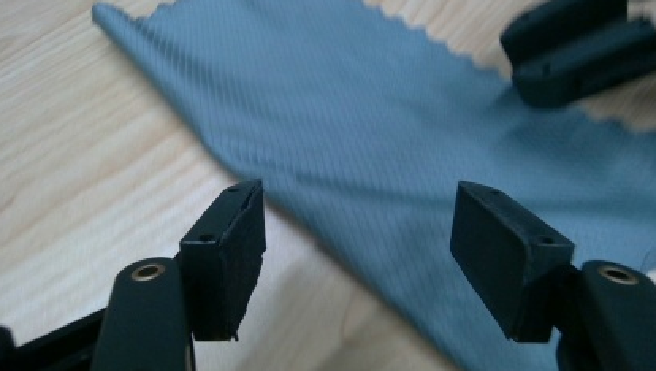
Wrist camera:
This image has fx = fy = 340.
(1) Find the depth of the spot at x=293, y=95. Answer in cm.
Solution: 15.4cm
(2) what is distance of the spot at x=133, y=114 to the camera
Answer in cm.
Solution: 15.4cm
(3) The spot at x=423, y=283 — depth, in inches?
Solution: 4.6in
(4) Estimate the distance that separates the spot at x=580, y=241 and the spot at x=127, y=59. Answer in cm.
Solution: 21.1cm
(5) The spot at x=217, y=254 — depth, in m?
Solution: 0.064m
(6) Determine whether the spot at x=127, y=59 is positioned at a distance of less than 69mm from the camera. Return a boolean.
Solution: False
